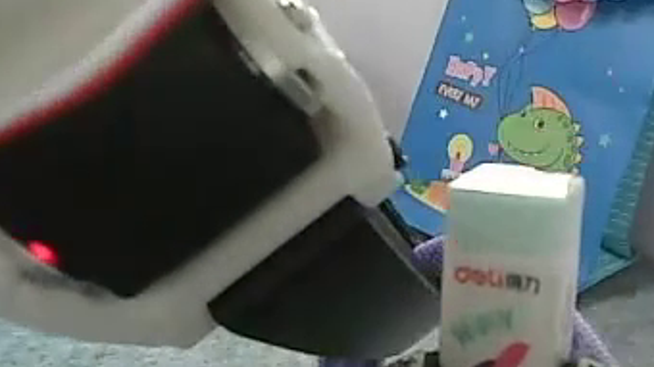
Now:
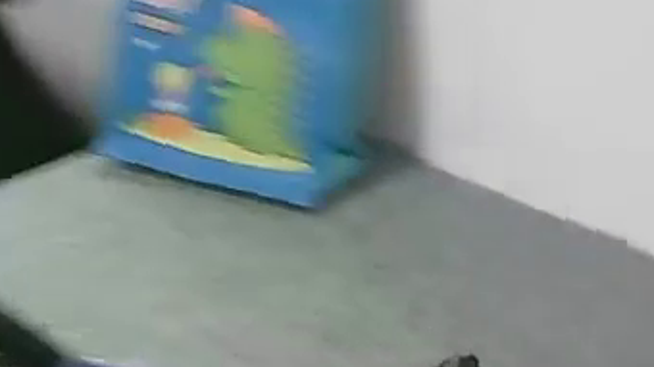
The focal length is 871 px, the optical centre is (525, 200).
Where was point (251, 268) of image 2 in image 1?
hidden
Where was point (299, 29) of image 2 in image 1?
[592, 114]
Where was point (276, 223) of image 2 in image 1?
hidden
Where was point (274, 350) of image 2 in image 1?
out of view
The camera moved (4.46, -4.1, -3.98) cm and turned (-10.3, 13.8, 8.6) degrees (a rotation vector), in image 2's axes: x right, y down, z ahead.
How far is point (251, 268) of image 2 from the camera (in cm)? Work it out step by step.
Match in image 1: hidden, so can't triangulate
Depth by eye ≈ 52.9 cm
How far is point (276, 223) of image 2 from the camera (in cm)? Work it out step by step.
Match in image 1: hidden, so can't triangulate
Depth by eye ≈ 56.6 cm
